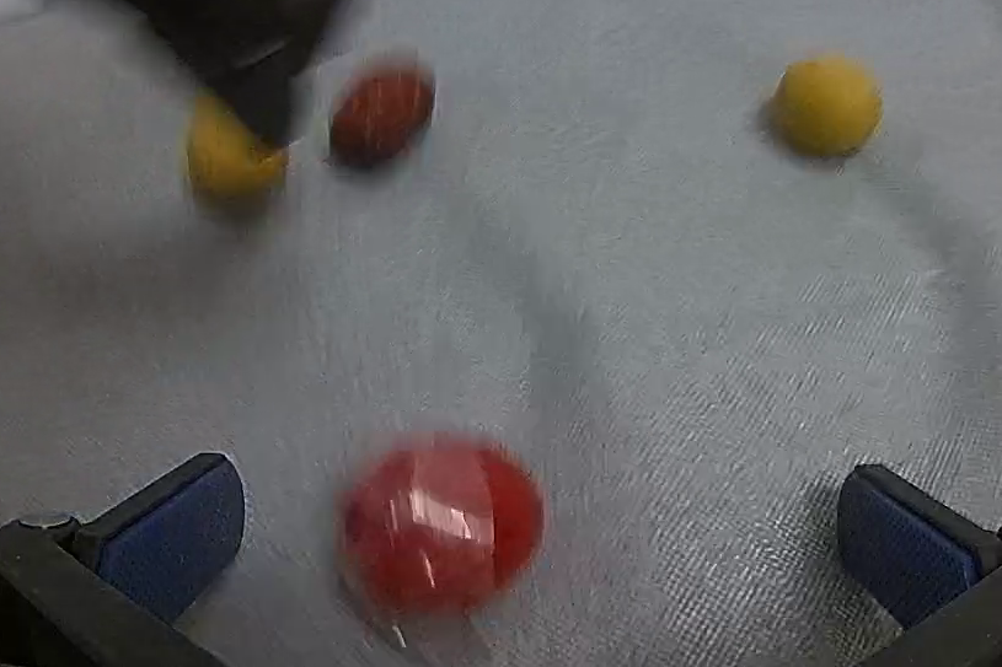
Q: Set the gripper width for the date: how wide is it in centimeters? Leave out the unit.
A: 2.3
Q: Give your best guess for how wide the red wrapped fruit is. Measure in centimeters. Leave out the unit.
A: 3.3
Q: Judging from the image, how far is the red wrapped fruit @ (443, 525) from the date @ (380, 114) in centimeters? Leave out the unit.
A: 11.8
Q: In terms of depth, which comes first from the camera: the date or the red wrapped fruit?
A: red wrapped fruit
